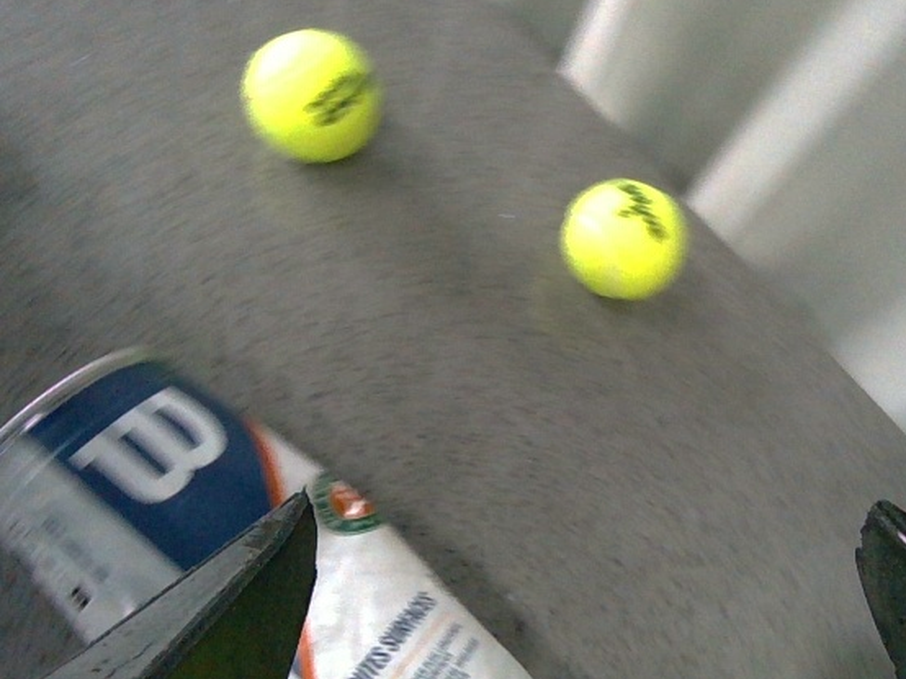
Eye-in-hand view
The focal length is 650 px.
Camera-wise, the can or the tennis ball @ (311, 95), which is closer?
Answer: The can.
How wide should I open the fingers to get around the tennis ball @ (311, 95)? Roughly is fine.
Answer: About 7 centimeters.
